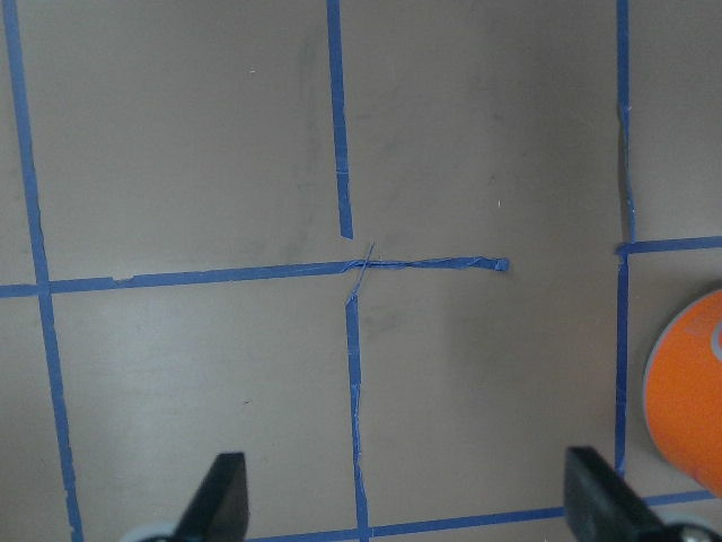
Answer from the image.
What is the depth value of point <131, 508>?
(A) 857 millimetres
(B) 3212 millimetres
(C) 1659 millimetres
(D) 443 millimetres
(D) 443 millimetres

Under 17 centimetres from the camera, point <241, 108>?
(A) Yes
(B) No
(B) No

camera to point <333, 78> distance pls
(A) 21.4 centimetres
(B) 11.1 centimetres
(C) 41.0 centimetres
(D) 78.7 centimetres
(C) 41.0 centimetres

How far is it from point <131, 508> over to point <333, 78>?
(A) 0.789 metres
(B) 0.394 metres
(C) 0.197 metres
(B) 0.394 metres

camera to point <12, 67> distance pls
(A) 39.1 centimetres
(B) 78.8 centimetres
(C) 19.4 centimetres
(A) 39.1 centimetres

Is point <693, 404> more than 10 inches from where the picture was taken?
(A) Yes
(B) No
(A) Yes

